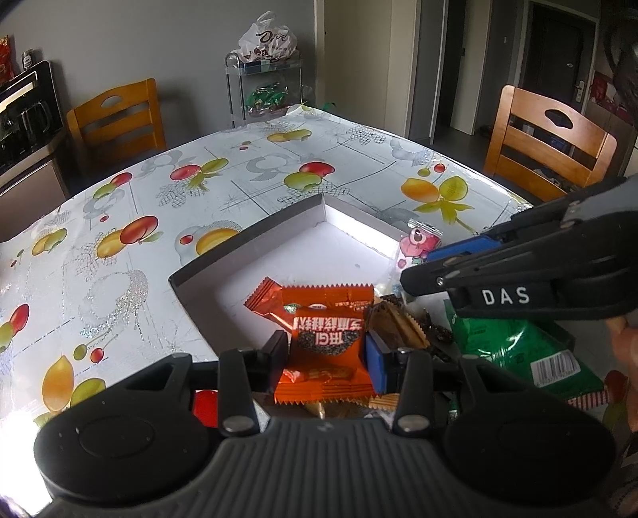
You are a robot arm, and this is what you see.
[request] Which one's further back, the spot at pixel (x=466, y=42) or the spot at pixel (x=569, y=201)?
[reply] spot at pixel (x=466, y=42)
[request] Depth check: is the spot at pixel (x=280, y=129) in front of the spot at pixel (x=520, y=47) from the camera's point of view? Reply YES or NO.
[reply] YES.
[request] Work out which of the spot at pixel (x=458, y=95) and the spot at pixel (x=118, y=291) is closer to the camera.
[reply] spot at pixel (x=118, y=291)
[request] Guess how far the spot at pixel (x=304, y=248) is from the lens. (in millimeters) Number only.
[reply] 310
